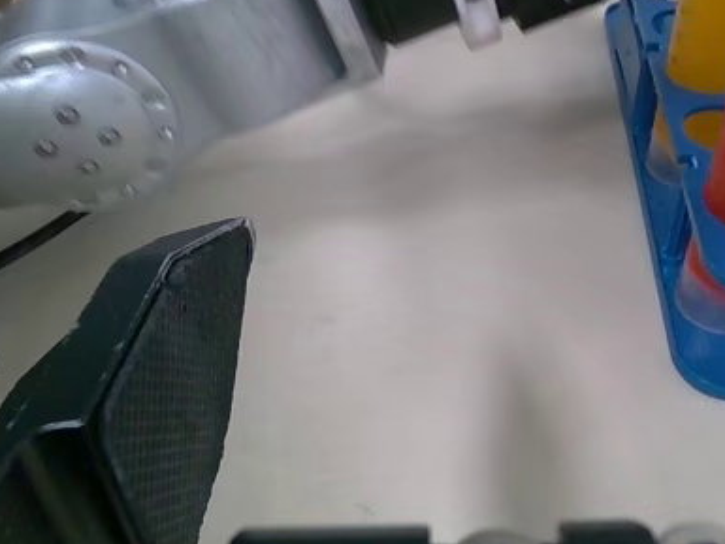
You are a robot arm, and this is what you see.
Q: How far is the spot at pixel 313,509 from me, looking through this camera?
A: 19.0 cm
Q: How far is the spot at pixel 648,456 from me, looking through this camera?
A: 18.9 cm
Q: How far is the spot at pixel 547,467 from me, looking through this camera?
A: 19.0 cm
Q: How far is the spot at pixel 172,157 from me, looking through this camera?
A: 19.9 cm
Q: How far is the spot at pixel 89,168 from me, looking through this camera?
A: 19.4 cm
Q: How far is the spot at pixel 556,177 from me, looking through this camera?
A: 27.1 cm
